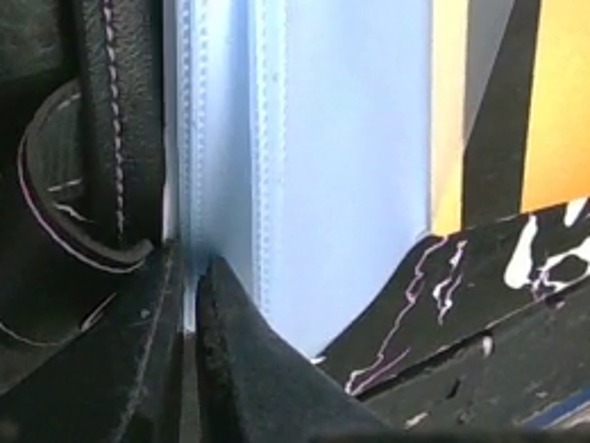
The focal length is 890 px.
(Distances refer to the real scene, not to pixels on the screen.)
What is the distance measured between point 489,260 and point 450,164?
5.5cm

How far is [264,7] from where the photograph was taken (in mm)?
118

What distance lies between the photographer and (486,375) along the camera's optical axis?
265mm

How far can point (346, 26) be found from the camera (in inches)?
5.09

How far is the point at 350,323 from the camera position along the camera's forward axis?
19.9cm

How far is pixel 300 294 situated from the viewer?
16.5 centimetres

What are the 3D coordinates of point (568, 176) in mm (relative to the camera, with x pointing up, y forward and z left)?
(9, 182, -54)

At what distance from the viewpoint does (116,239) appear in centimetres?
13.6

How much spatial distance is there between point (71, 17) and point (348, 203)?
0.063m

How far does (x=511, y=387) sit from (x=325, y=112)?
0.169 meters

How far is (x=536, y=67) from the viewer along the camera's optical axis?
15.8 centimetres

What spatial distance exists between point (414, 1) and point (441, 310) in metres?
0.102

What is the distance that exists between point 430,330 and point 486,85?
0.082 m

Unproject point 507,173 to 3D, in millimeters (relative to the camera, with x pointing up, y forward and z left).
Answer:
(9, 175, -40)

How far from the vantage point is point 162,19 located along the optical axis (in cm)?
11.4

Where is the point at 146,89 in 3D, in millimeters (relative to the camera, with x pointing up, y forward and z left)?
(18, 120, 20)

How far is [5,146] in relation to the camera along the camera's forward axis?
0.119m

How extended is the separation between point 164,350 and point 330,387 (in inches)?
1.03
